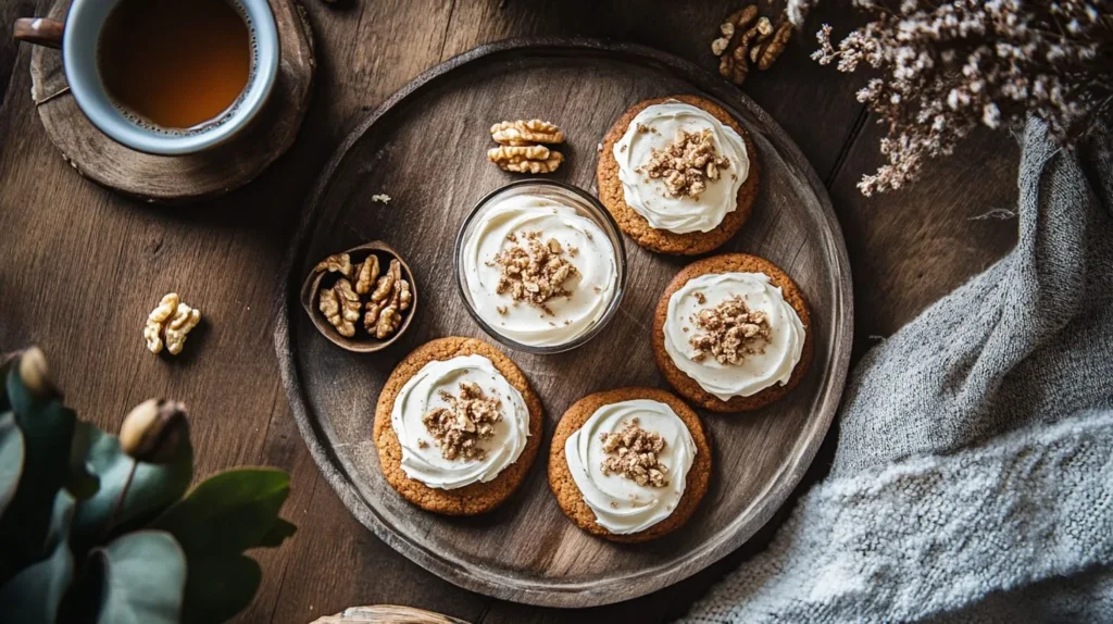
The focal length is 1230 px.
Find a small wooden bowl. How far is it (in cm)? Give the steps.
Location: (358, 339)
Opposite edges: (322, 334), (402, 259)
Span in pixels = √((402 − 322)² + (334 − 259)²) = 110 px
Physical span ≈ 4.8 cm
Distance from the camera = focal length × physical span / span in pixels = 1230 × 4.8 / 110 = 53.7 cm
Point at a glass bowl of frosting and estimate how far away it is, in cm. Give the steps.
Location: (540, 265)
Opposite edges: (496, 191), (587, 340)
Span in pixels = √((587 − 496)² + (340 − 191)²) = 175 px
Physical span ≈ 7.6 cm
Distance from the camera = focal length × physical span / span in pixels = 1230 × 7.6 / 175 = 53.4 cm
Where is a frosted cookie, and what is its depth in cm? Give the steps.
Location: (457, 427)
Opposite edges: (450, 514), (463, 338)
Span in pixels = √((463 − 450)² + (514 − 338)²) = 176 px
Physical span ≈ 7.7 cm
Distance from the camera = focal length × physical span / span in pixels = 1230 × 7.7 / 176 = 53.8 cm
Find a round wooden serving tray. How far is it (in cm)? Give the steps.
Location: (426, 226)
Opposite edges: (417, 79), (693, 573)
Span in pixels = √((693 − 417)² + (573 − 79)²) = 566 px
Physical span ≈ 25.6 cm
Distance from the camera = focal length × physical span / span in pixels = 1230 × 25.6 / 566 = 55.6 cm
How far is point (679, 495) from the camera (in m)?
0.540
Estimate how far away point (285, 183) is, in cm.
55.8
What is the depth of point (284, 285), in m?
0.545
